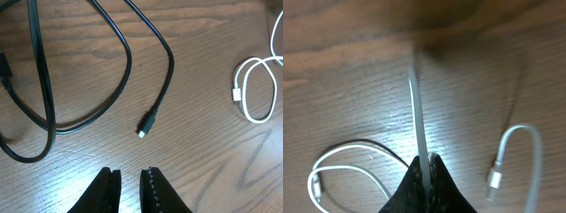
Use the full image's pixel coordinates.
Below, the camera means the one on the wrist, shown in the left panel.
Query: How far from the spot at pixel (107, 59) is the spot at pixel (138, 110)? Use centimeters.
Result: 6.5 centimeters
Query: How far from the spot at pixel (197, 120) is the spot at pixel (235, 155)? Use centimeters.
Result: 8.6 centimeters
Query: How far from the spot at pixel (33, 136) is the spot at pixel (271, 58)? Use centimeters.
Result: 36.1 centimeters
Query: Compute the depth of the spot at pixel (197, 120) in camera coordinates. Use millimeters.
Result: 269 millimeters
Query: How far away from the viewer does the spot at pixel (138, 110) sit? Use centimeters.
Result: 23.0 centimeters
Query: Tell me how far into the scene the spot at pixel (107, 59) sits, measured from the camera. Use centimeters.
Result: 21.5 centimeters
